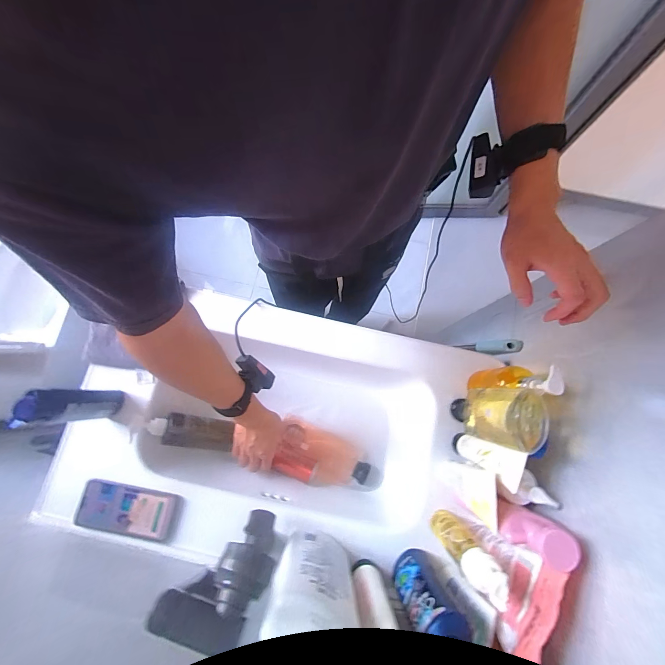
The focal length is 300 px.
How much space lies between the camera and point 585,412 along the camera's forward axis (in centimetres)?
41.9

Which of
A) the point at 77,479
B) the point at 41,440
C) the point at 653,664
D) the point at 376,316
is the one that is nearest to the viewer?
the point at 653,664

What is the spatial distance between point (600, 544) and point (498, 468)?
121 millimetres

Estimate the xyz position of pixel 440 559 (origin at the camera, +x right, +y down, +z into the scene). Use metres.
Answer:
(0.188, 0.394, 0.523)

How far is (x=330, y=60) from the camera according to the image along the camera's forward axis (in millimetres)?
243

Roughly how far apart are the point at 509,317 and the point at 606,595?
454 mm

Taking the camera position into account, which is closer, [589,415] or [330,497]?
[589,415]

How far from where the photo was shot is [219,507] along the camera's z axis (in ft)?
1.903

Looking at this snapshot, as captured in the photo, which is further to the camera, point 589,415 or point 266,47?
point 589,415

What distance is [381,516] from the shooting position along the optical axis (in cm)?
61.8

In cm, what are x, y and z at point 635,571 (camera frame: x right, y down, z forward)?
(31.4, 24.8, 31.3)

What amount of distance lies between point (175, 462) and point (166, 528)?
11.2 centimetres

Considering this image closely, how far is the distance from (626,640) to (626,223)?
5.461 feet

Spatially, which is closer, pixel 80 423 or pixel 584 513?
pixel 584 513

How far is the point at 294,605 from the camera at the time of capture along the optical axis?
1.146ft

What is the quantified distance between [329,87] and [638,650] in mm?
603

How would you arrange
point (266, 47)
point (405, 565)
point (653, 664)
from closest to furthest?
point (266, 47)
point (653, 664)
point (405, 565)

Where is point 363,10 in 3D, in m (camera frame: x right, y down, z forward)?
(0.023, -0.236, 0.221)

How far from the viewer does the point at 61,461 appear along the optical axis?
1.814 ft

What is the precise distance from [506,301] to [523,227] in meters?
0.372

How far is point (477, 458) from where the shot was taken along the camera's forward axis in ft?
1.562

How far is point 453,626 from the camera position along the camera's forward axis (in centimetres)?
38.3

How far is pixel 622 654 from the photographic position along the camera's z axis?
30.9 centimetres
